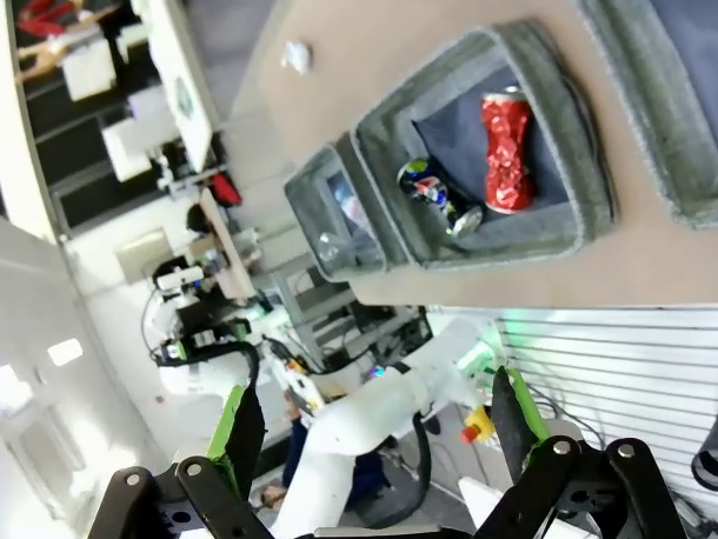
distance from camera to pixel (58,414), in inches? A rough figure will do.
about 101 in
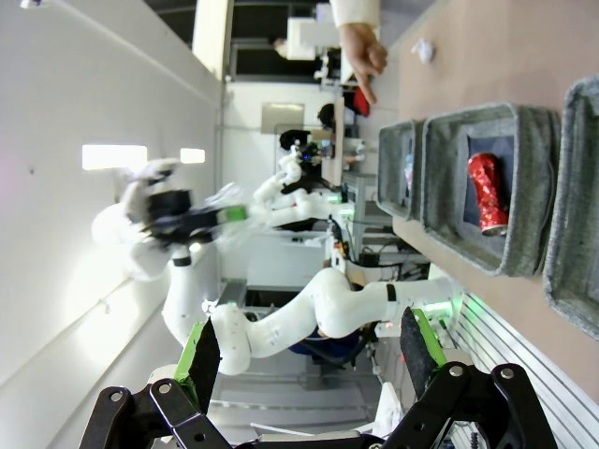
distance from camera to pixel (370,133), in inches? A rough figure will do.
about 189 in
